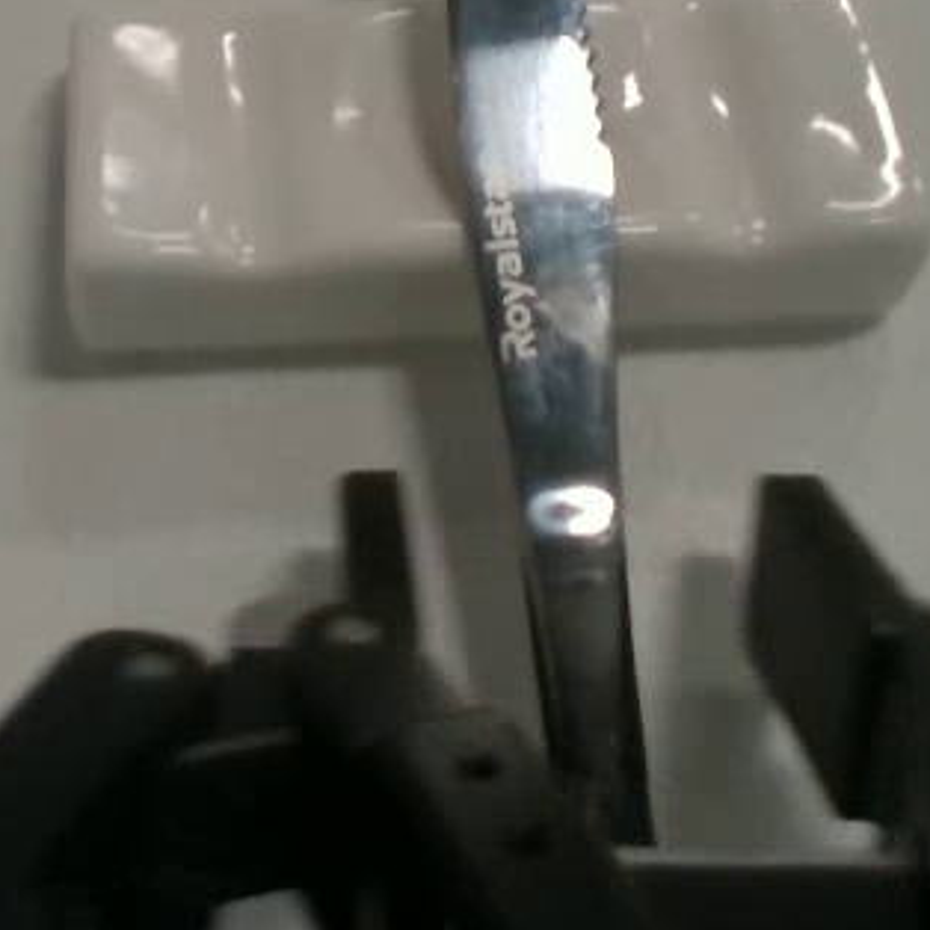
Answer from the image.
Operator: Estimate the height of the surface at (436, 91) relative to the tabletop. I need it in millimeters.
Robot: Its height is 18 mm.
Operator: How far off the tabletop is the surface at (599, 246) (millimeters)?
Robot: Its height is 23 mm.
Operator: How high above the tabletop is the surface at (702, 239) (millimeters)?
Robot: It's 18 mm up.
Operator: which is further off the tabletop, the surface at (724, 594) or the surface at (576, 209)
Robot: The surface at (576, 209) is higher.
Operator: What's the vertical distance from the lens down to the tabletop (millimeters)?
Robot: It's 211 mm up.
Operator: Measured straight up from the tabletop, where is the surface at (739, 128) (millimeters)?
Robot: Its height is 17 mm.
